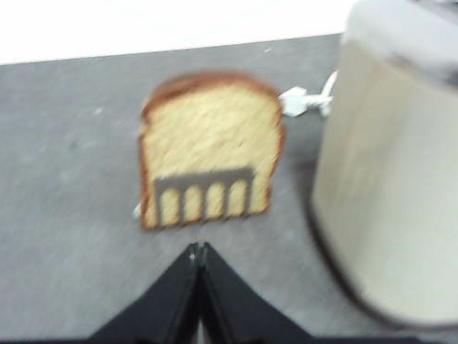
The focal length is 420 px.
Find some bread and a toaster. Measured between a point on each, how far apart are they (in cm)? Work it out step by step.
Bread: pixel (209, 122), depth ≈ 30.0 cm
Toaster: pixel (400, 198), depth ≈ 23.3 cm
Offset in the image plane ≈ 11.4 cm
Depth offset = 30.0 − 23.3 = 6.7 cm
Distance = √(offset in the image plane² + depth offset²) = √(11.4² + 6.7²) = 13.2 cm
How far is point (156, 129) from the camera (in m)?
0.296
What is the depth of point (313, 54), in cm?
68.6
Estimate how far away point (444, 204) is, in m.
0.215
